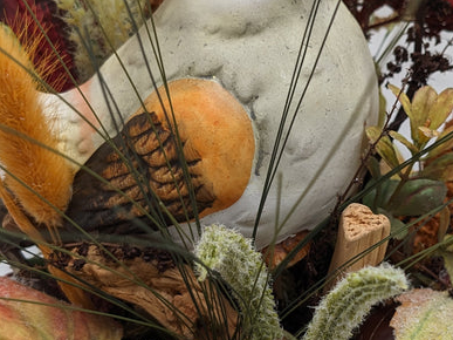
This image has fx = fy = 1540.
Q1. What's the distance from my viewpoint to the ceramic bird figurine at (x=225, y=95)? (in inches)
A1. 22.0 in

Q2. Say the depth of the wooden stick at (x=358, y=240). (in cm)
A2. 55.1 cm

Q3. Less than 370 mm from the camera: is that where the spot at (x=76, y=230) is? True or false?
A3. False

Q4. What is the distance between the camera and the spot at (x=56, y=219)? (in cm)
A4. 55.5 cm

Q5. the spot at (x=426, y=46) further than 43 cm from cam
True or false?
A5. True

